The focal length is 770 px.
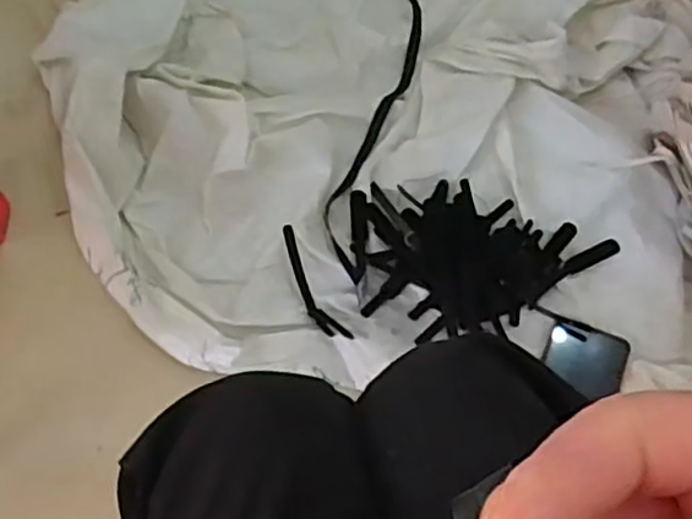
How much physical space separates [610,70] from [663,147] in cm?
16.1

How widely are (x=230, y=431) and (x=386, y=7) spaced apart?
0.761m

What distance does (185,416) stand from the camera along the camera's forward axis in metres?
0.373

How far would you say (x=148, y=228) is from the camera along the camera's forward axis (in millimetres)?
849

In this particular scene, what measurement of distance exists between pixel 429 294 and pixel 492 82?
0.286 meters

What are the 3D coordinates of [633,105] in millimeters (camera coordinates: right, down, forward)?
(352, -188, 941)

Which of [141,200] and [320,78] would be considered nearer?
[141,200]

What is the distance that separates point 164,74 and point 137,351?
12.59 inches

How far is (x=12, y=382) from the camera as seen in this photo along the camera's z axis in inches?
30.26

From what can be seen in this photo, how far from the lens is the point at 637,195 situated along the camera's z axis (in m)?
0.841

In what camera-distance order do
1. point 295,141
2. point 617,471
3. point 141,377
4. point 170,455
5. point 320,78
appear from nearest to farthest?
1. point 617,471
2. point 170,455
3. point 141,377
4. point 295,141
5. point 320,78

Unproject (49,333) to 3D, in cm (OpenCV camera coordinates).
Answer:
(-30.9, 7.7, 80.5)

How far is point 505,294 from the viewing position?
0.780 m

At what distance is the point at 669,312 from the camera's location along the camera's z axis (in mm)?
779

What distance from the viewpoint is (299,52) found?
0.989m

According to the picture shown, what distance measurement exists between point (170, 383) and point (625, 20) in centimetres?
69.2

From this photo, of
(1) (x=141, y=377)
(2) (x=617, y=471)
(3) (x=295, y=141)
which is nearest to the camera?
(2) (x=617, y=471)

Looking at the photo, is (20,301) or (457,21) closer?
(20,301)

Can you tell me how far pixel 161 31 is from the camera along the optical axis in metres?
0.956

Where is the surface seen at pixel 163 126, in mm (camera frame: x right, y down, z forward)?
(-207, -151, 872)

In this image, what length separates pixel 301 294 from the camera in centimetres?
79.9

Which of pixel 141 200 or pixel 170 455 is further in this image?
pixel 141 200

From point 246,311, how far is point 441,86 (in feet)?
1.172
